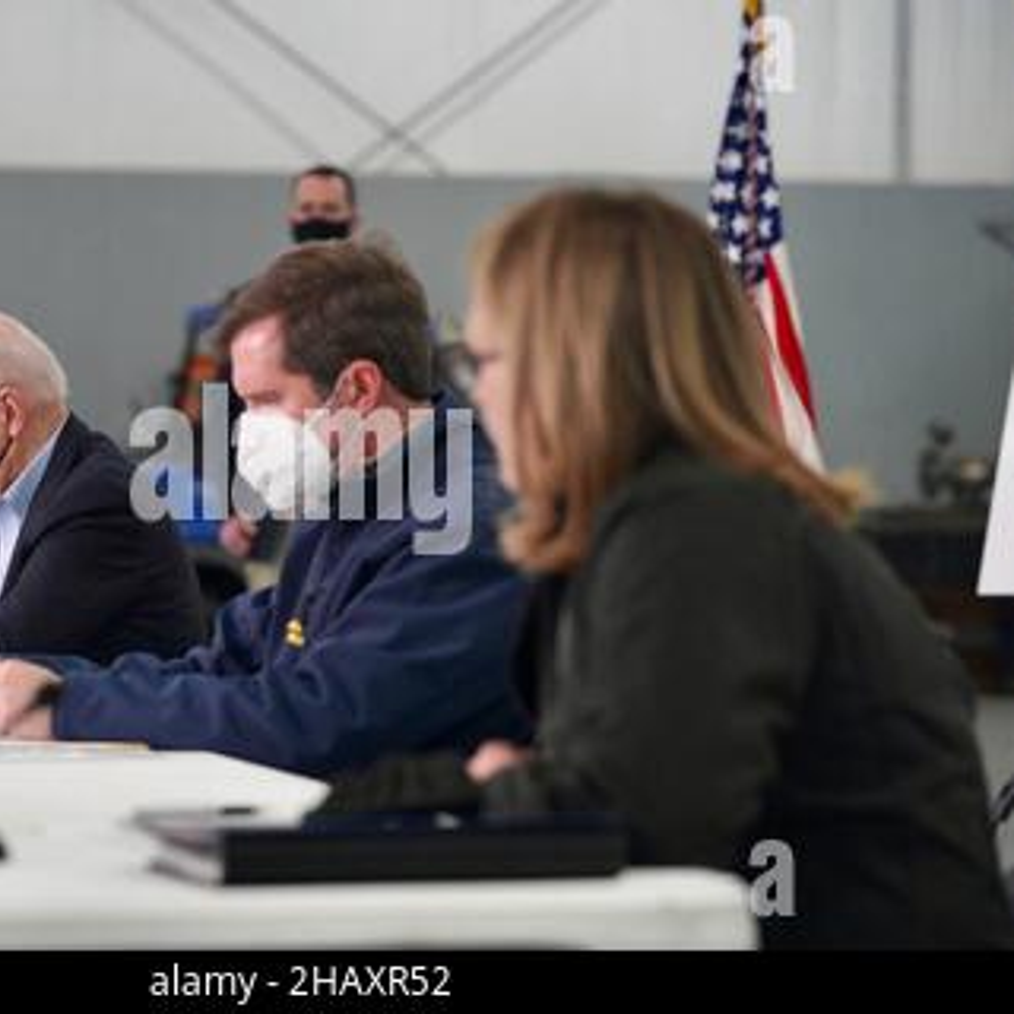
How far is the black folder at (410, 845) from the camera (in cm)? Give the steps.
Opposite edges: (160, 845), (623, 845)
True size ~ 31.7 cm
Size in the image = 623 - 160 = 463 px
Focal length ~ 4610 px
Depth = focal length * true size / size in the image = 4610 * 31.7 / 463 = 315.6 cm
